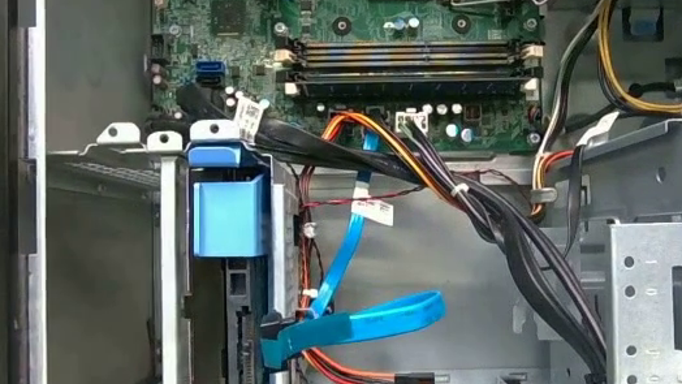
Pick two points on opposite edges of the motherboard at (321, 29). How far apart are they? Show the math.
Physical span ≈ 24.3 cm
Endpoints: (154, 29), (540, 29)
Span in the image = 540 - 154 = 386 px
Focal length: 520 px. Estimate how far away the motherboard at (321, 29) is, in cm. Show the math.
Distance from the camera = focal length × physical span / span in the image = 520 × 24.3 / 386 = 32.7 cm
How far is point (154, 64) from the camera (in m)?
0.314
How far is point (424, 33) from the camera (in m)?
0.323
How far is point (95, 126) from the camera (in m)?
0.242
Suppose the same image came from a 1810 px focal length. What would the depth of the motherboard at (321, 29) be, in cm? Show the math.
Distance from the camera = focal length × physical span / span in the image = 1810 × 24.3 / 386 = 113.9 cm
